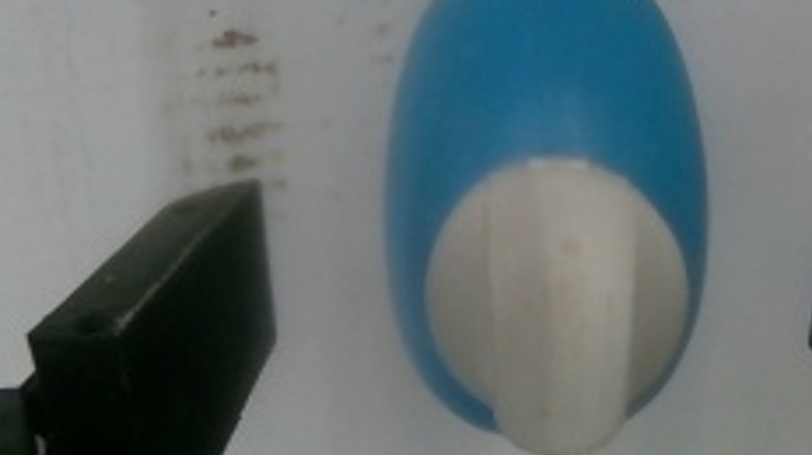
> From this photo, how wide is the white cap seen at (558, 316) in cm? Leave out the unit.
3.3
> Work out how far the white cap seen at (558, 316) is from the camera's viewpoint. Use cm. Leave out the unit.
8.6
